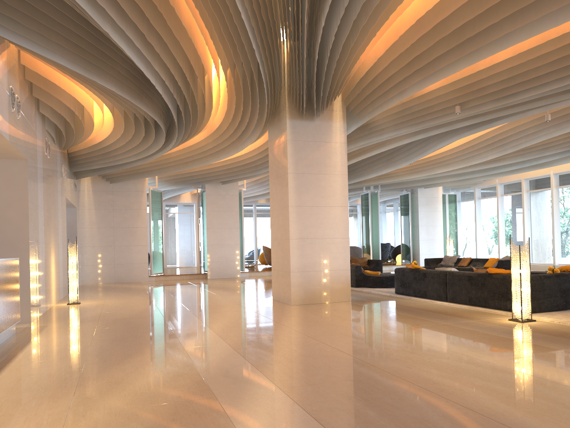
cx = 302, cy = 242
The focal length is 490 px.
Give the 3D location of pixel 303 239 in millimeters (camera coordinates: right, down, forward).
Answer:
(19, -50, 9422)

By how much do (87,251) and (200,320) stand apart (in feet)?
36.7

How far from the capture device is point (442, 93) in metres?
9.06

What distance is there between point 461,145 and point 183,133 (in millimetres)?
8040

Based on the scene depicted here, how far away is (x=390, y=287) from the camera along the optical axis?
40.7 ft

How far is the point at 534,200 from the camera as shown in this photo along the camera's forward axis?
18.9 m

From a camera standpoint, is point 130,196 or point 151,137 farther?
point 130,196

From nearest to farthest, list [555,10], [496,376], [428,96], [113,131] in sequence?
[496,376] < [555,10] < [428,96] < [113,131]

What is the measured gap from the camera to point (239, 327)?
684 centimetres

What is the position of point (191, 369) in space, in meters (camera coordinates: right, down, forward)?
(-1.02, 1.17, 4.53)

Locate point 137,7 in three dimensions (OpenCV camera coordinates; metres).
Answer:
(-1.88, -2.69, 5.65)

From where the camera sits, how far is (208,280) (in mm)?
17405

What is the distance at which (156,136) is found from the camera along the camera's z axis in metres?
11.8

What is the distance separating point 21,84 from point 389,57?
559 centimetres

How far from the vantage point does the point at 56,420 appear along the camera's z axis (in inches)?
128

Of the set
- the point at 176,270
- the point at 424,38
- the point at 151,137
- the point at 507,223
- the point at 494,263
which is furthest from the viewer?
the point at 176,270

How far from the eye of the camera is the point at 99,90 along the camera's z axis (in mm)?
8082

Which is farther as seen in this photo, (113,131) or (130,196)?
(130,196)

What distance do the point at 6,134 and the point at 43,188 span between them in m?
3.18

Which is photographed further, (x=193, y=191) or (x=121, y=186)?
(x=193, y=191)

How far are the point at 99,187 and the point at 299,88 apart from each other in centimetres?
1066

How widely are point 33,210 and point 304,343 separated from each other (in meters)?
5.52

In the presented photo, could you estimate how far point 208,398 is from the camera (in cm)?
364
